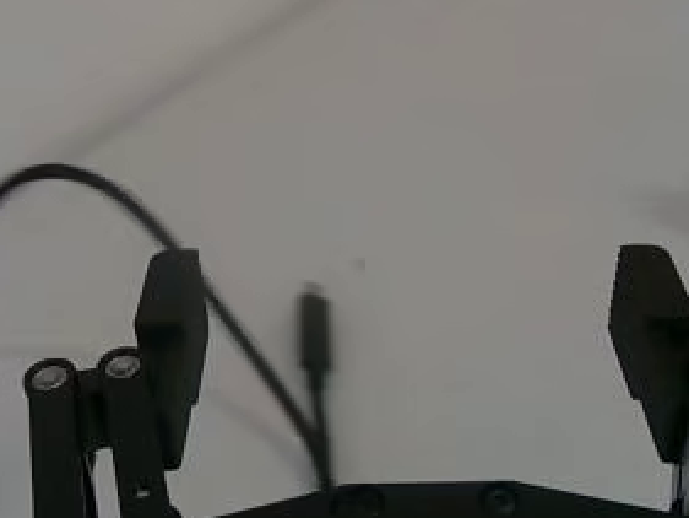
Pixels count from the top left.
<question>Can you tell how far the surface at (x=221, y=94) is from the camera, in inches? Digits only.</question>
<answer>18.6</answer>
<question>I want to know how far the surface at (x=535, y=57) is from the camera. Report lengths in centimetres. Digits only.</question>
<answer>41.7</answer>
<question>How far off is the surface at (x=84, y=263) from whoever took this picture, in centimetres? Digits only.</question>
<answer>42.2</answer>
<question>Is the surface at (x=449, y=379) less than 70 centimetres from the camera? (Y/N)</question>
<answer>Y</answer>
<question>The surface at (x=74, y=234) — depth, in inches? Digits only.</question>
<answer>17.2</answer>
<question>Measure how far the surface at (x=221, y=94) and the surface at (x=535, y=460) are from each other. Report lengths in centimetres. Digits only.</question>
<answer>26.1</answer>
